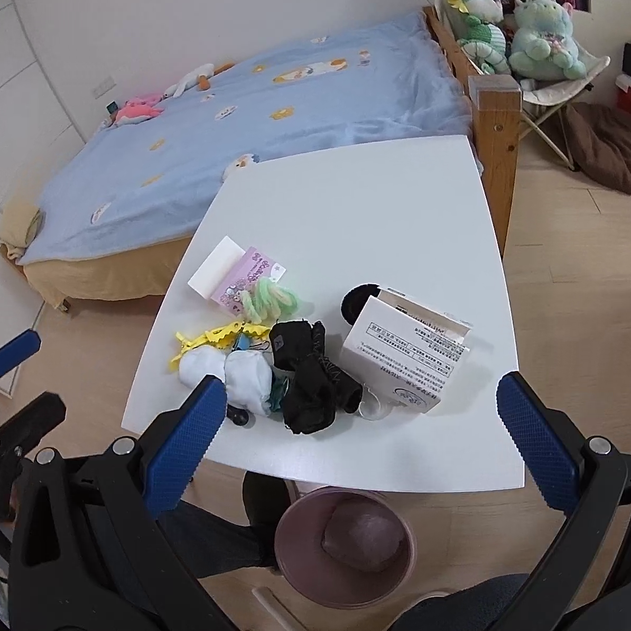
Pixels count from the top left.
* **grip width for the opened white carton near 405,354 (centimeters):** 6.3
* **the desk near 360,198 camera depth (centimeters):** 33.5
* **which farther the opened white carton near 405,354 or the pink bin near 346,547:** pink bin
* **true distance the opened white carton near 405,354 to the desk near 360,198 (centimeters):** 20.8
